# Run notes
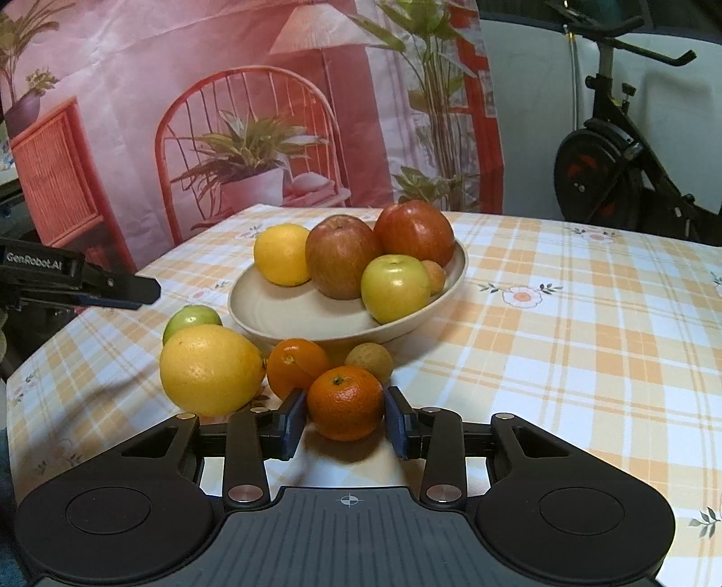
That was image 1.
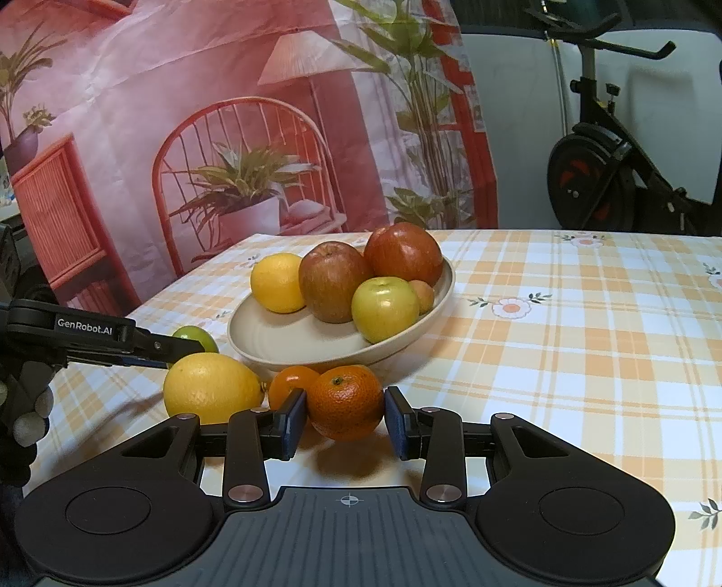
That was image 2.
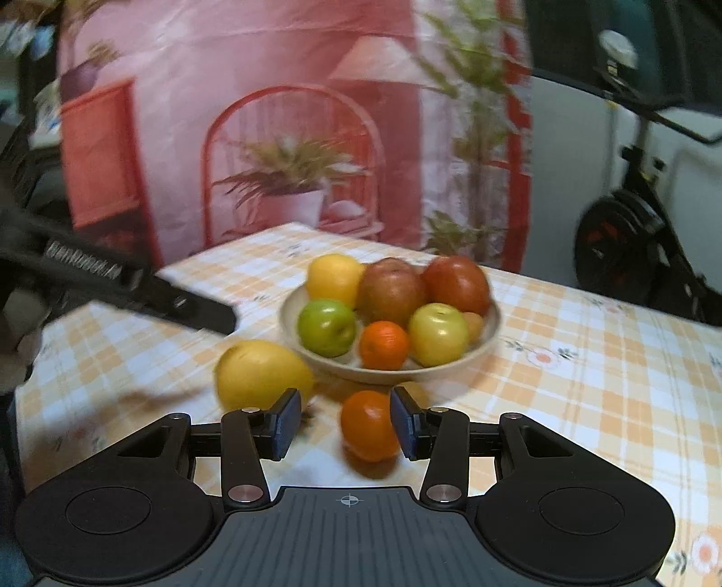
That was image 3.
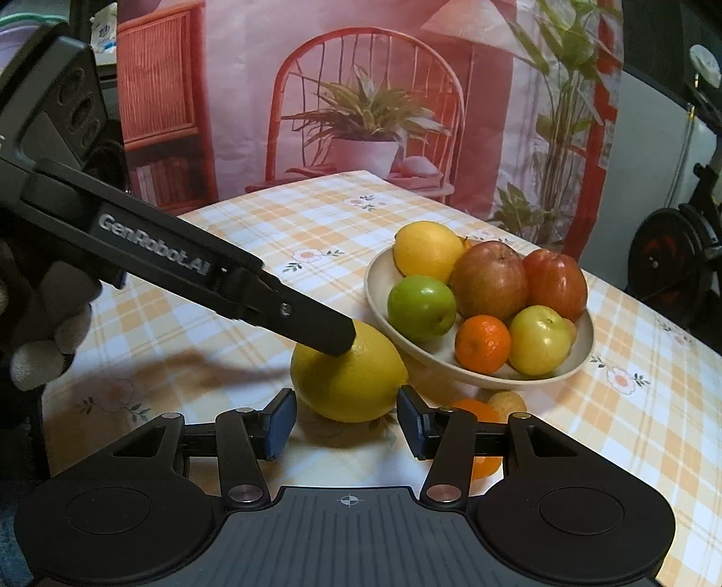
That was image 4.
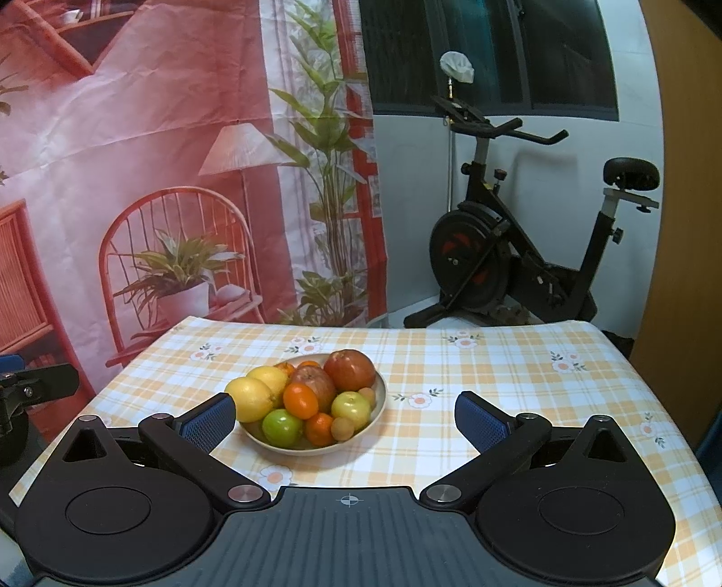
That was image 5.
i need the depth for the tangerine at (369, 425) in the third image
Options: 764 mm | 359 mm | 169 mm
169 mm
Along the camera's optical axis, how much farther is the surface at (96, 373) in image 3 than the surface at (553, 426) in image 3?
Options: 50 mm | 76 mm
76 mm
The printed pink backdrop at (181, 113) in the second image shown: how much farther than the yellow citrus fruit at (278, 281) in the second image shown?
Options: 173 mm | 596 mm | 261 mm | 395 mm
261 mm
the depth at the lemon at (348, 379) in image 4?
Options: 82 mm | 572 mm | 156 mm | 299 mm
156 mm
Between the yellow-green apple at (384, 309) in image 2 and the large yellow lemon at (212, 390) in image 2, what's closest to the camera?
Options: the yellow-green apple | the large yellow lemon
the large yellow lemon
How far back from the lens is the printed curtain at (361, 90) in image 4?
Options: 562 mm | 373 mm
562 mm
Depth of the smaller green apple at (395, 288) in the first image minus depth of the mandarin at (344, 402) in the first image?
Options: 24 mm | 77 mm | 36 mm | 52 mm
77 mm
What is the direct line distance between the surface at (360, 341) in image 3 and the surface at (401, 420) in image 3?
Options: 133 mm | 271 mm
133 mm
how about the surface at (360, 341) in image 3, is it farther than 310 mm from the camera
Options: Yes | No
No
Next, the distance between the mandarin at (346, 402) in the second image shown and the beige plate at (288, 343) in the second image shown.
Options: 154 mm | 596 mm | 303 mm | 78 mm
154 mm
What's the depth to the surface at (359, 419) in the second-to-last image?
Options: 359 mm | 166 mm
166 mm
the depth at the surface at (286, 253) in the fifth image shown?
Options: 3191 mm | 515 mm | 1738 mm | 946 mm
946 mm
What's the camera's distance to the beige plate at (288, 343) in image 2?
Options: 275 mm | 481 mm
275 mm
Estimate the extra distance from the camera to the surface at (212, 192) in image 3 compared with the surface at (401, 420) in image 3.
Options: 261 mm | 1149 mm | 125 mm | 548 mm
548 mm
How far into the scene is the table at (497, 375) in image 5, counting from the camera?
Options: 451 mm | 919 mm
451 mm
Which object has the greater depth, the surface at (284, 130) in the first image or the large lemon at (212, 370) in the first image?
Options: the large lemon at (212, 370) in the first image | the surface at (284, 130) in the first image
the surface at (284, 130) in the first image
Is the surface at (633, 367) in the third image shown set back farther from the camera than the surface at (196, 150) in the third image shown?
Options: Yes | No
No
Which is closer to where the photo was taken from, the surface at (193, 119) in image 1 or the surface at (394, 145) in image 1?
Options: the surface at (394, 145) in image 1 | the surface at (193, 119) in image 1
the surface at (193, 119) in image 1
